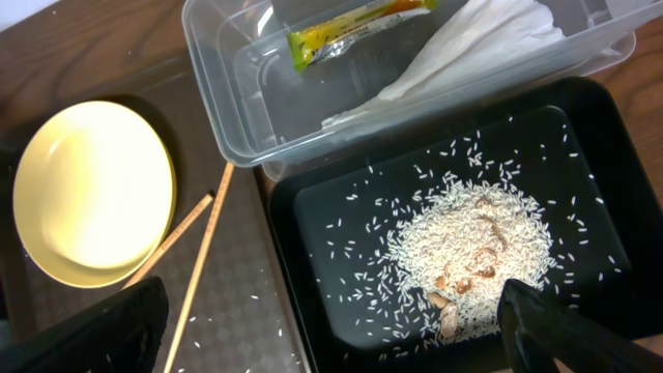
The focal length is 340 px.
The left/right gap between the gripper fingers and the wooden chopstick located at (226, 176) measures 102 millimetres left.
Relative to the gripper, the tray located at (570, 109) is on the right.
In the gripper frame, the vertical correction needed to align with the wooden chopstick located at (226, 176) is 58 millimetres down.
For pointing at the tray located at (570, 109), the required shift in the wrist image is up.
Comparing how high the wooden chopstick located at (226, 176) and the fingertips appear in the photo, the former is higher.
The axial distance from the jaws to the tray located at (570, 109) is 205 millimetres.
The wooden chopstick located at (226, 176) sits 329 millimetres from the camera.
